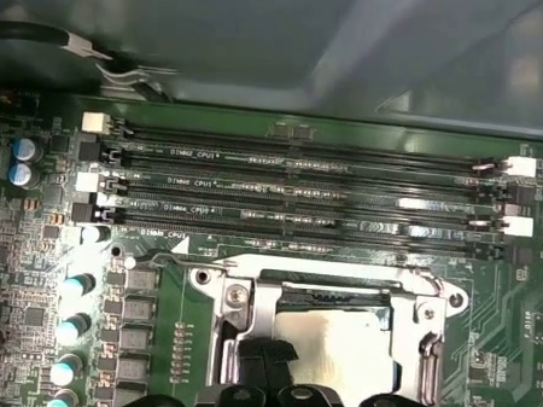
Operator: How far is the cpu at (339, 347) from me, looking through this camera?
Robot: I'd estimate 0.172 meters.
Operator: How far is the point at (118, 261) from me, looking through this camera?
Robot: I'd estimate 0.171 meters.
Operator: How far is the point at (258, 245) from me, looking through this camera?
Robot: I'd estimate 0.177 meters.
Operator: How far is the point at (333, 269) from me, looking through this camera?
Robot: I'd estimate 0.179 meters.
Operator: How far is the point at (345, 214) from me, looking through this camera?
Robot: I'd estimate 0.180 meters.
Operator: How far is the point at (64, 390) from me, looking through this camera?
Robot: I'd estimate 0.167 meters.
